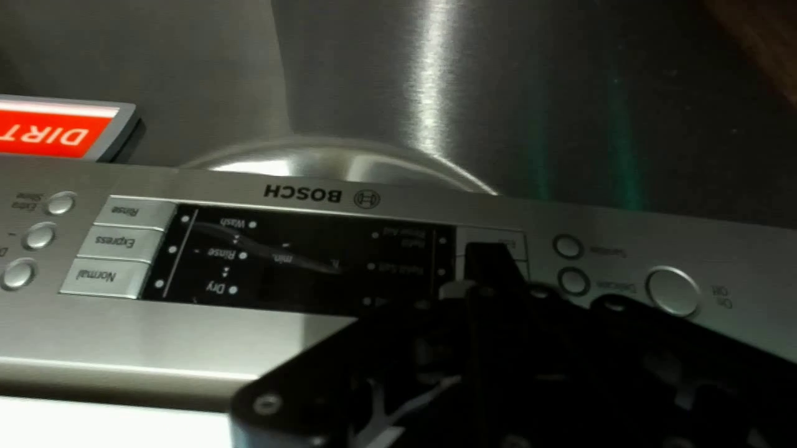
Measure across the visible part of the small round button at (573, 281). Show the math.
Real size ~ 1.3 cm
Endpoints: (558, 281), (589, 281)
Apparent size = 589 - 558 = 31 px
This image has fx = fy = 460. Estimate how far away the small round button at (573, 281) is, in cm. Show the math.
Depth = focal length * real size / apparent size = 460 * 1.3 / 31 = 19.3 cm
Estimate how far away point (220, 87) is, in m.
0.285
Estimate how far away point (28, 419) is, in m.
0.160
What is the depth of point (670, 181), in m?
0.249
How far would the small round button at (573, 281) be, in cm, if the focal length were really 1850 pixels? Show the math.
Depth = focal length * real size / apparent size = 1850 * 1.3 / 31 = 77.6 cm
